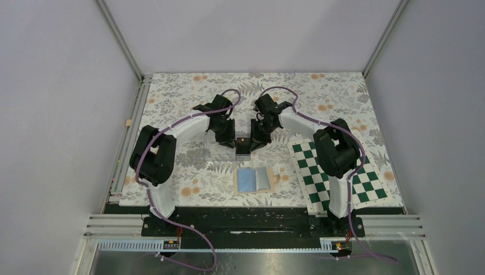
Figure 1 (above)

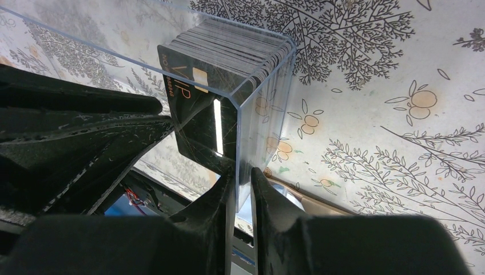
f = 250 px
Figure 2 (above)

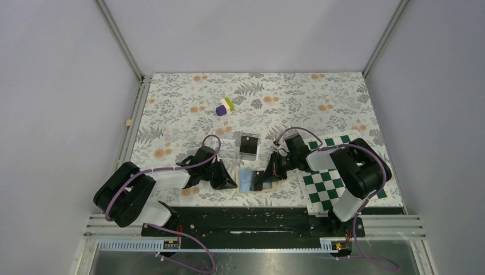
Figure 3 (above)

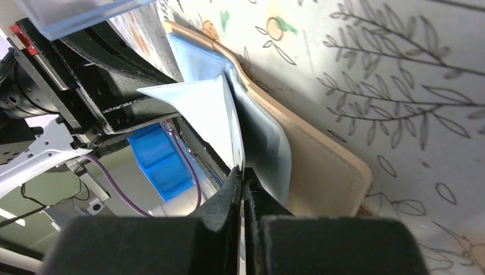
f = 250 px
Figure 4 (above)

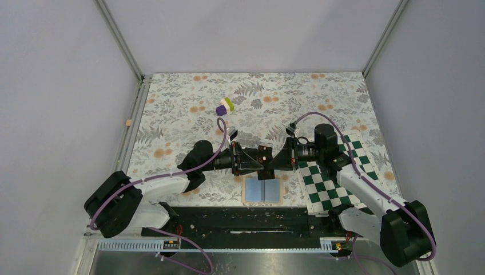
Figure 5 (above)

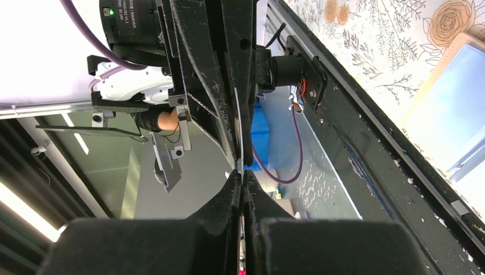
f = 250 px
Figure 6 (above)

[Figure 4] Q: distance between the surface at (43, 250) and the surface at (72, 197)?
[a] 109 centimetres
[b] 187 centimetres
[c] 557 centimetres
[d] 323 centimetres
d
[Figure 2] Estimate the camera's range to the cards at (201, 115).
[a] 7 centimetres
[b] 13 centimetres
b
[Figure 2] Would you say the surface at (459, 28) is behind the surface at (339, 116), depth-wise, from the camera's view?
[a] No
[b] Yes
a
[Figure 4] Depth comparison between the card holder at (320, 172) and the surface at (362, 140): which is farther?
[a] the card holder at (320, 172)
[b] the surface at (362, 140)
a
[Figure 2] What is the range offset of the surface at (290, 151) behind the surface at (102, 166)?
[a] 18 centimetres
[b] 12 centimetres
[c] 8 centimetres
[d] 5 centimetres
d
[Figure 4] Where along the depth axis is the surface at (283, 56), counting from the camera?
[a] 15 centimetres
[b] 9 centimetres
b
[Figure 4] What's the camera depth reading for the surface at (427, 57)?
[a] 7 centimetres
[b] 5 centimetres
b
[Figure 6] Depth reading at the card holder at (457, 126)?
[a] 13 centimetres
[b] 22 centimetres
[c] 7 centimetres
b
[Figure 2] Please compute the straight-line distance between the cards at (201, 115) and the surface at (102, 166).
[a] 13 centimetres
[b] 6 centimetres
b
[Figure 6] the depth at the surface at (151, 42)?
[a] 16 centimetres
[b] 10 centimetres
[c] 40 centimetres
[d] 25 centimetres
d
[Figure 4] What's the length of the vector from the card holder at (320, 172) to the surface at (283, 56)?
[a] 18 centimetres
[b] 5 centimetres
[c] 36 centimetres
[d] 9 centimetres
b
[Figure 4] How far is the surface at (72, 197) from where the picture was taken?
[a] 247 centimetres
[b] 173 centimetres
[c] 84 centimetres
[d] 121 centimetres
c
